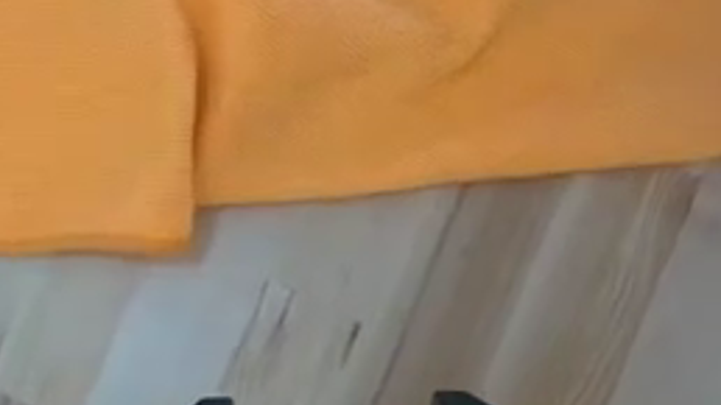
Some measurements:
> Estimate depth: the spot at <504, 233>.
Approximately 34.1 centimetres.
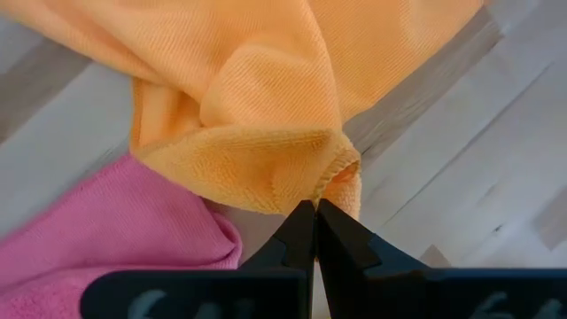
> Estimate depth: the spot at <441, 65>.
Approximately 21.2 centimetres.
